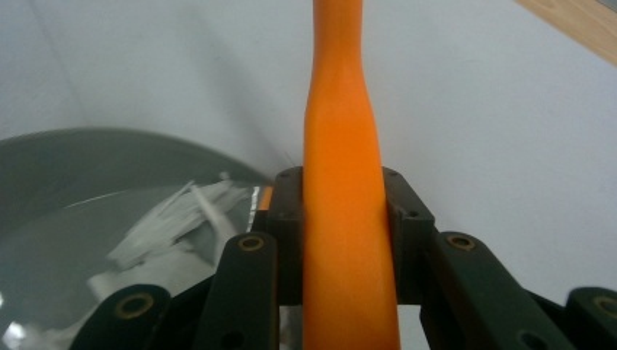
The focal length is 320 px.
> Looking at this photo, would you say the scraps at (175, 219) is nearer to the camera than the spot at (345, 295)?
No.
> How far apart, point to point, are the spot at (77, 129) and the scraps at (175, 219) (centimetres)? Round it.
7 centimetres.
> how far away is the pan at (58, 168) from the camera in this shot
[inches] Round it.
6 inches.
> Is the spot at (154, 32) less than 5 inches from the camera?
No.
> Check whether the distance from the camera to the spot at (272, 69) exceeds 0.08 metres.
Yes.
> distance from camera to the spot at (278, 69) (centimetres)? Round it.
19 centimetres.
